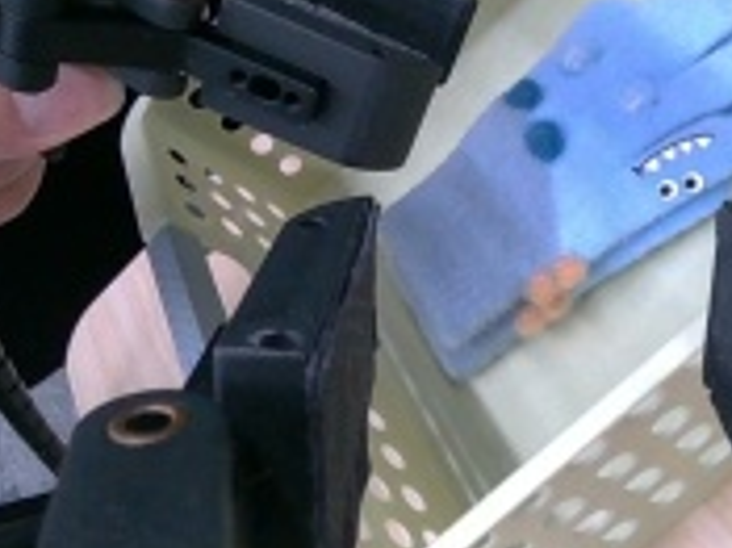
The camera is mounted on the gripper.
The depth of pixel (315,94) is 16 cm.
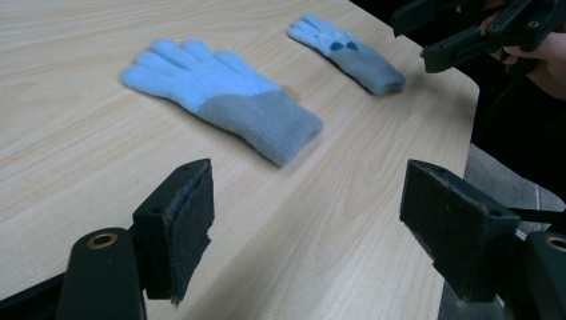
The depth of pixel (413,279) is 17 cm.
